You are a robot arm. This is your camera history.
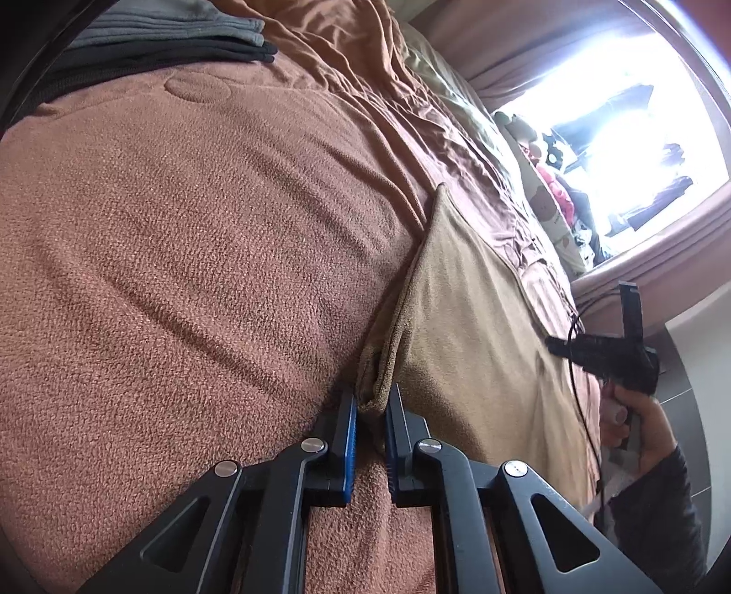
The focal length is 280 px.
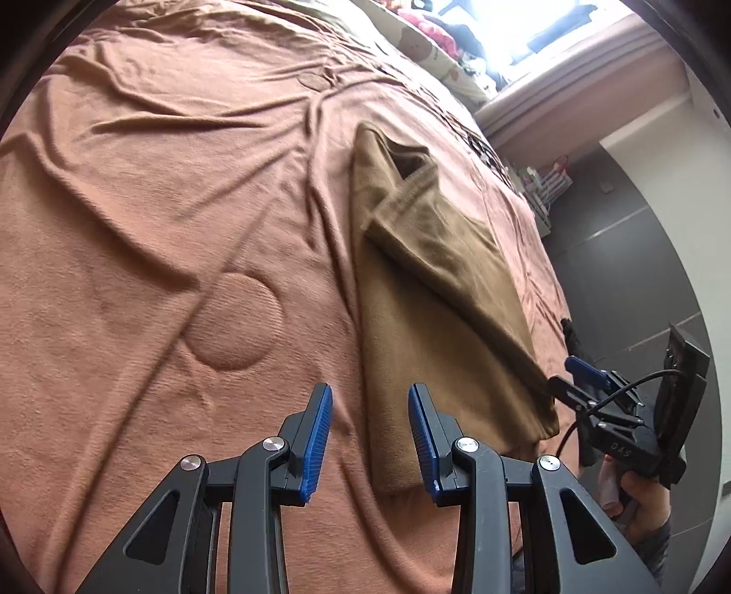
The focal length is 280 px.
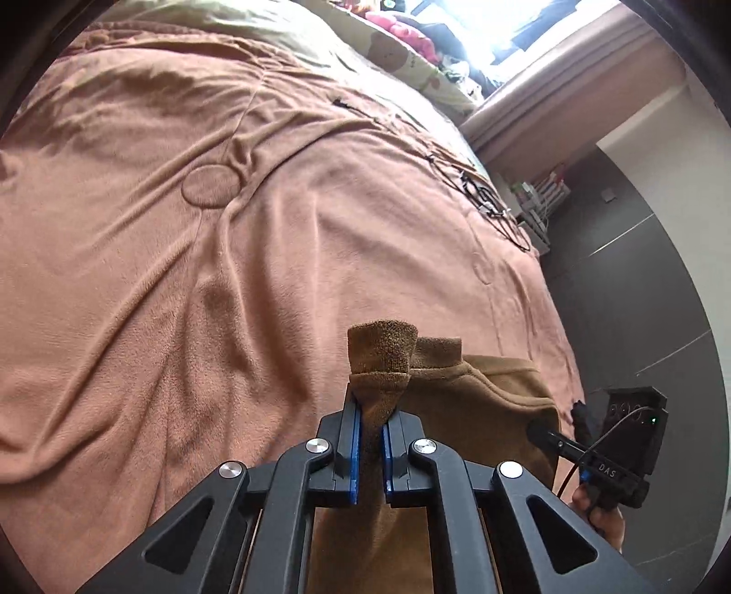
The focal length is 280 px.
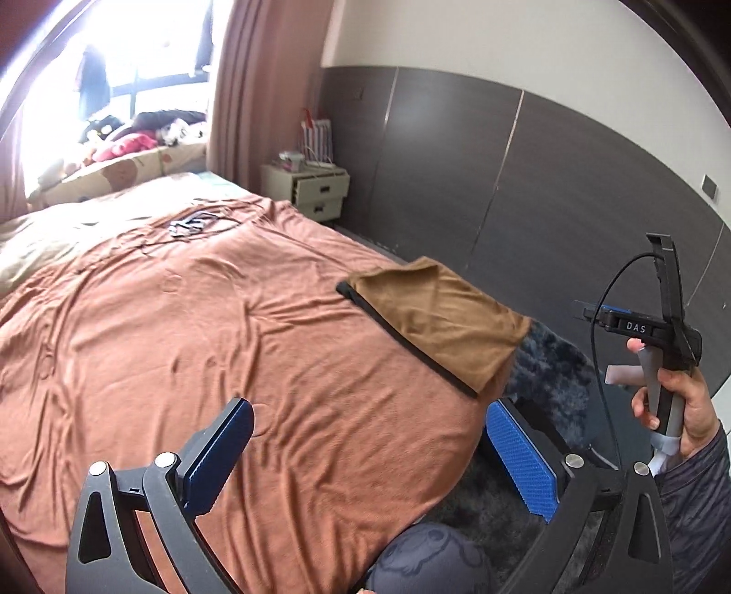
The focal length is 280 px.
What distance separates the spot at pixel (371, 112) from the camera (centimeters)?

138.7 centimetres

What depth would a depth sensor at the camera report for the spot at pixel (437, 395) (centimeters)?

43.6 centimetres

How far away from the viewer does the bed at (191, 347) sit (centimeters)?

42.5 centimetres

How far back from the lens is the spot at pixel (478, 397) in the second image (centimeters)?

20.8 centimetres

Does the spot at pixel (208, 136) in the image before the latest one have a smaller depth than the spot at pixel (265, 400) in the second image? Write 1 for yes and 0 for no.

0

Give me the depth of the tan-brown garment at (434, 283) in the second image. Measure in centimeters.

20.3 centimetres

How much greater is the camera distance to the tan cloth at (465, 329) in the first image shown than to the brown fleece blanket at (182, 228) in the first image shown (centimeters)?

10.5 centimetres

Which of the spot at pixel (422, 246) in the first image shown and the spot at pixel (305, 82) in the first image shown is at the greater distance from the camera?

the spot at pixel (305, 82) in the first image shown

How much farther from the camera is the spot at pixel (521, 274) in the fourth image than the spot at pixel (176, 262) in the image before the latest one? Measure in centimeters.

110.6 centimetres

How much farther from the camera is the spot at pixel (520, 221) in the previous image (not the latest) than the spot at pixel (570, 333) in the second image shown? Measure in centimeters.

70.8 centimetres

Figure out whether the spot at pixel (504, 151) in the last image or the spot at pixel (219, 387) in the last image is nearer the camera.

the spot at pixel (219, 387) in the last image

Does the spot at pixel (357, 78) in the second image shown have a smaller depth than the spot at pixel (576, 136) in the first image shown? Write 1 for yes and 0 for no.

1

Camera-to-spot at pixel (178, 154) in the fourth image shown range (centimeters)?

117.2 centimetres

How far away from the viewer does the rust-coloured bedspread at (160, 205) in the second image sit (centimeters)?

12.7 centimetres

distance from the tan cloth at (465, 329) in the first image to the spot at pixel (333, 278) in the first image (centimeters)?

11.1 centimetres

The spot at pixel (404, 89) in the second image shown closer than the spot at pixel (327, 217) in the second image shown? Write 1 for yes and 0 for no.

0

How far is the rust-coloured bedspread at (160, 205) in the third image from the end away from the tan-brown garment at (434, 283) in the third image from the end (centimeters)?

19.5 centimetres

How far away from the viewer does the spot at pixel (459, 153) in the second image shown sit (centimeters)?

51.7 centimetres

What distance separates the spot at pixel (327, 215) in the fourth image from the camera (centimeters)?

168.0 centimetres

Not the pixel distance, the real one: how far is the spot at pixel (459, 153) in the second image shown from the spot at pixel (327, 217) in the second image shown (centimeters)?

47.8 centimetres

